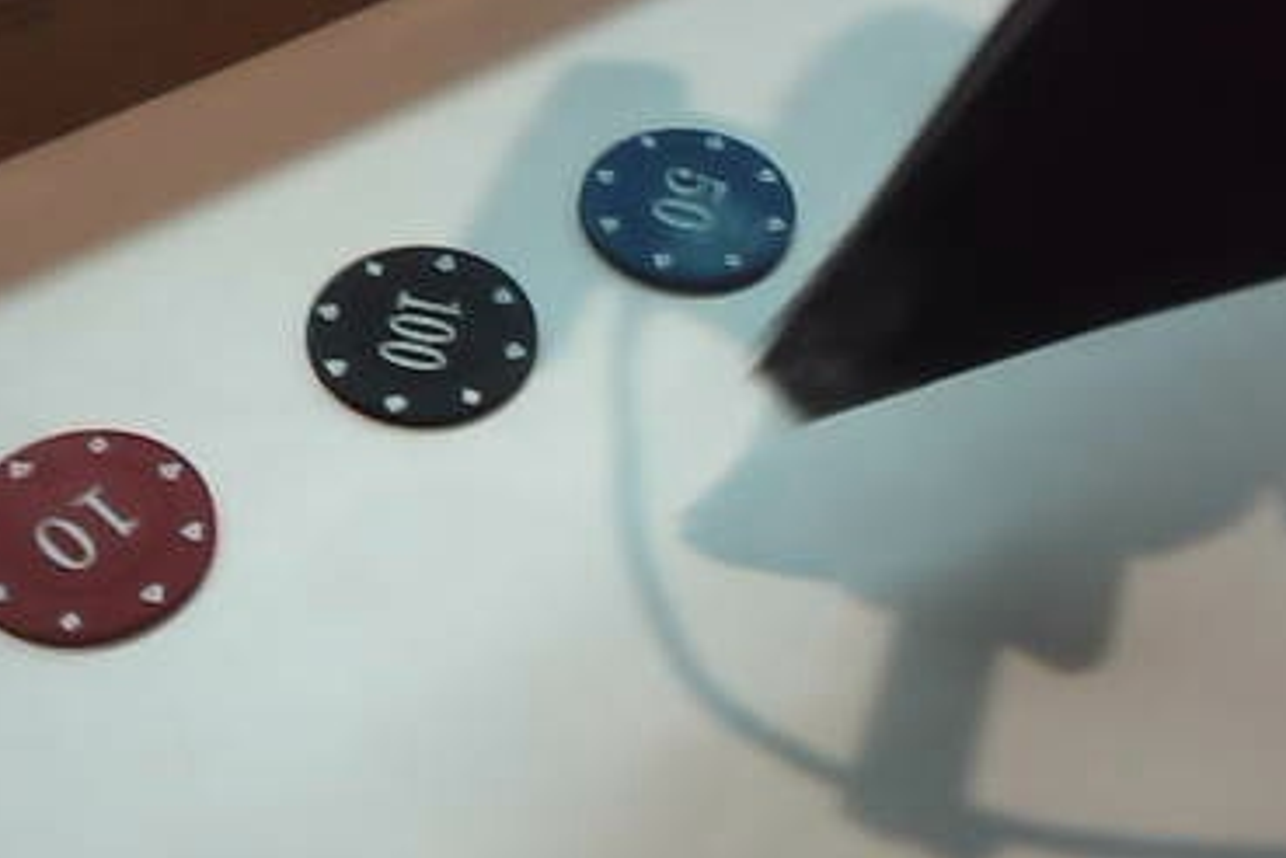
**Question:** Before I do anything, I need to know how wide the black chip is. [cm]
**Answer:** 3.8 cm

**Question:** Please report the distance between the lens and the black chip. [cm]
**Answer:** 26.3 cm

